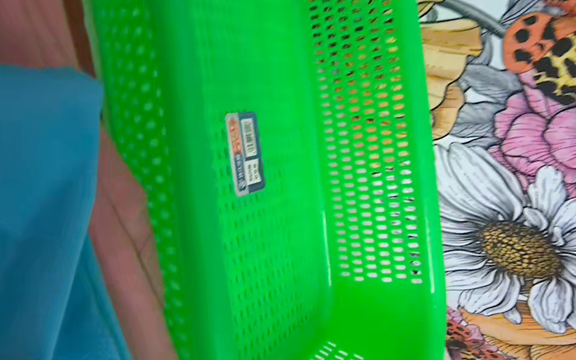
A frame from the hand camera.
Question: How far into the scene is the spot at pixel x=426, y=287, counting from the camera?
Answer: 353 millimetres

Question: How far into the scene is the spot at pixel x=249, y=252, counting from the camera?
Answer: 293 millimetres

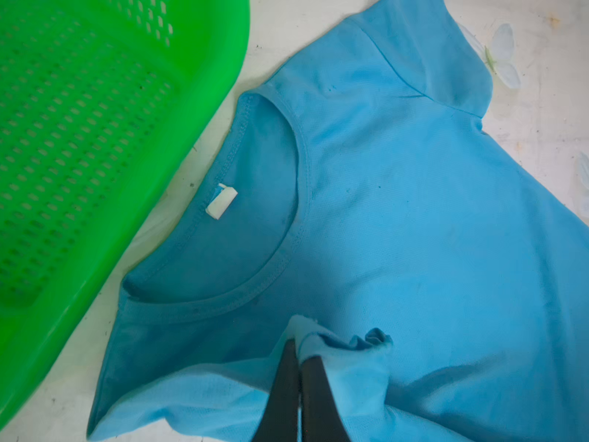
Question: How far into the scene is the spot at pixel x=314, y=258, counting from the camera?
Answer: 216 millimetres

Question: How far into the scene is the spot at pixel x=298, y=234, counting from the camera?
Answer: 215 millimetres

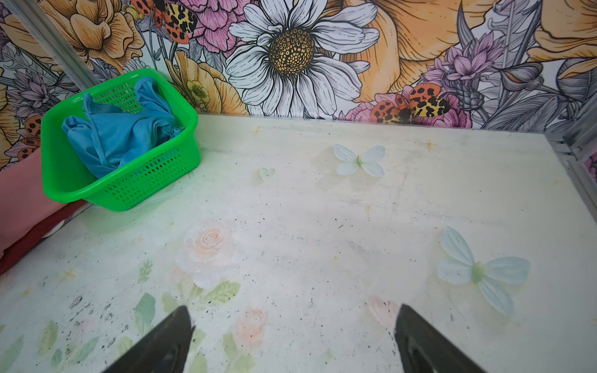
Question: How far into the scene is the spot at pixel x=50, y=42, counting from the camera?
Answer: 544 millimetres

Question: How far into the scene is the spot at pixel x=67, y=83, counting from the camera?
Answer: 593 millimetres

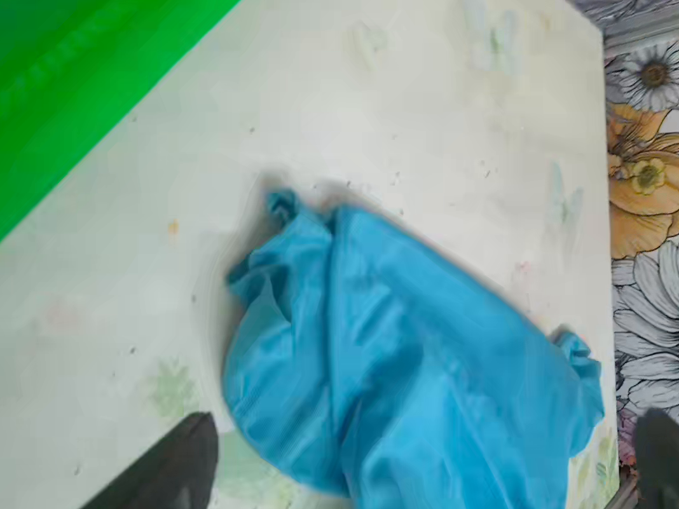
Question: How far into the scene is the spot at pixel x=596, y=288, counting from the camera?
Answer: 599 millimetres

Question: How far into the scene is the spot at pixel x=100, y=238, counting from the camera?
Answer: 239 millimetres

